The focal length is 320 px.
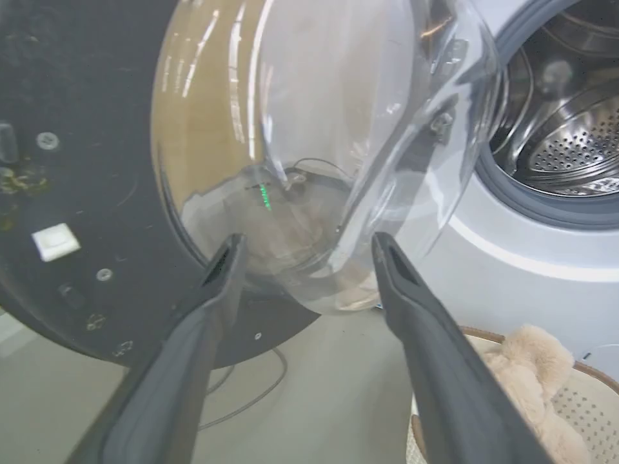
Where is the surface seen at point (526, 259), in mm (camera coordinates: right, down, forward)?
(357, 46, 507)

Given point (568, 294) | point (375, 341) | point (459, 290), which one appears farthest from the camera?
point (375, 341)

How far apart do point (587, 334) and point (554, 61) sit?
1.837ft

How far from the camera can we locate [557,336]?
538mm

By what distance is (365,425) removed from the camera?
1.765 feet

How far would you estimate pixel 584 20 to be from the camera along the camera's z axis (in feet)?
1.829

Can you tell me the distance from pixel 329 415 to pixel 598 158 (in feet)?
2.632

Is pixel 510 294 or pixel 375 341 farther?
pixel 375 341

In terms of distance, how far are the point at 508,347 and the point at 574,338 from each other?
0.163 meters

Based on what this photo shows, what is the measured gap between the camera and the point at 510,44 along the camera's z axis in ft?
1.215

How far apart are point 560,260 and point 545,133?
39.3 cm

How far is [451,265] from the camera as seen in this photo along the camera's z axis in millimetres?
564

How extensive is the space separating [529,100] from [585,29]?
6.34 inches

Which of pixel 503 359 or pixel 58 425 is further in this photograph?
pixel 58 425

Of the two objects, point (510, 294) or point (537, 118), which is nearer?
point (510, 294)

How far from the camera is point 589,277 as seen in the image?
0.467 metres

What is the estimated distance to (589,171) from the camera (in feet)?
2.233

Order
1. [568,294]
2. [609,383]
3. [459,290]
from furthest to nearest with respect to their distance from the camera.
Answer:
[459,290], [568,294], [609,383]

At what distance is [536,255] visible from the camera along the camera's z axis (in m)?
0.498

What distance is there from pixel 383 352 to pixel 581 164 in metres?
0.640

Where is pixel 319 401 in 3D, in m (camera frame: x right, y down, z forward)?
(0.017, 0.309, 0.575)

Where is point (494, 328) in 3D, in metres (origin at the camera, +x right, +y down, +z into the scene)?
(0.350, 0.184, 0.589)

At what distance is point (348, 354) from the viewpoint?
65.1cm
